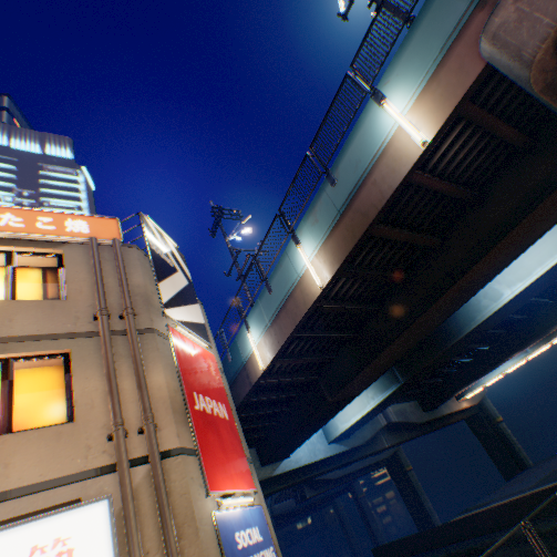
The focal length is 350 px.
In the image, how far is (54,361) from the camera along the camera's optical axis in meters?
7.88

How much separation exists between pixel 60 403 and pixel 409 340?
1157 centimetres

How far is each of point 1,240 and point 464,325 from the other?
17236 millimetres

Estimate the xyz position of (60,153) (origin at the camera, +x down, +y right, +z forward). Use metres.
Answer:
(-18.30, -32.19, 57.26)

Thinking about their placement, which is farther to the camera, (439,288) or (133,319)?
(439,288)

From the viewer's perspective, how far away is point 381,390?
799 inches

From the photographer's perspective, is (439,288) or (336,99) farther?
(439,288)

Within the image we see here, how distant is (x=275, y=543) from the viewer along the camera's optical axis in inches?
342

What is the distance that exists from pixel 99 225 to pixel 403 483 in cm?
4798

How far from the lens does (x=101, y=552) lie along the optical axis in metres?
5.40

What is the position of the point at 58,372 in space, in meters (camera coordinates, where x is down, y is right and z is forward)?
(2.07, -4.70, 7.88)

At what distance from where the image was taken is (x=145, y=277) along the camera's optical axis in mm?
10050

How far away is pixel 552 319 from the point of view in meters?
22.2

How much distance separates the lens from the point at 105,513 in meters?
5.77

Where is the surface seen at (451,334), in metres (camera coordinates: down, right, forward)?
(2.82, 8.55, 16.67)

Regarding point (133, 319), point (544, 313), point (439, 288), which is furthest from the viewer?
point (544, 313)

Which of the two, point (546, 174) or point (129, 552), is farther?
point (546, 174)

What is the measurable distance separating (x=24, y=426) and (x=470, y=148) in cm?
1174

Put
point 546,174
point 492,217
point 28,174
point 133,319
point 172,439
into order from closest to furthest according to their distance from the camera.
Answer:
point 172,439
point 133,319
point 546,174
point 492,217
point 28,174

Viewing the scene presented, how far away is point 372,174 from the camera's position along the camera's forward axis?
9677mm

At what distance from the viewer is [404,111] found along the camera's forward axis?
348 inches

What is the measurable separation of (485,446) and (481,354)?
16.1 meters

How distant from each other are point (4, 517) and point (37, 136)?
65760 mm
